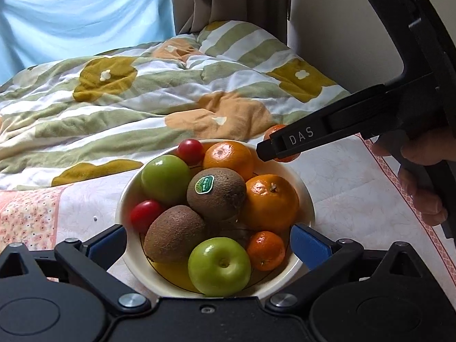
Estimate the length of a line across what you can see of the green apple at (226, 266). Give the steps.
Real size ≈ 5.1 cm
Edges: (187, 266), (251, 266)
Apparent size = 251 − 187 = 64 px
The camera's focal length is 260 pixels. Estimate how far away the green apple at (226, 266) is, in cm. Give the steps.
Depth = focal length × real size / apparent size = 260 × 5.1 / 64 = 20.7 cm
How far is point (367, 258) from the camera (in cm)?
8.4
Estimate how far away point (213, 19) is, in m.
1.048
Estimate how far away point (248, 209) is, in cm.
23.3
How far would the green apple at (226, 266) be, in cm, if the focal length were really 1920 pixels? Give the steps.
Depth = focal length × real size / apparent size = 1920 × 5.1 / 64 = 153.0 cm
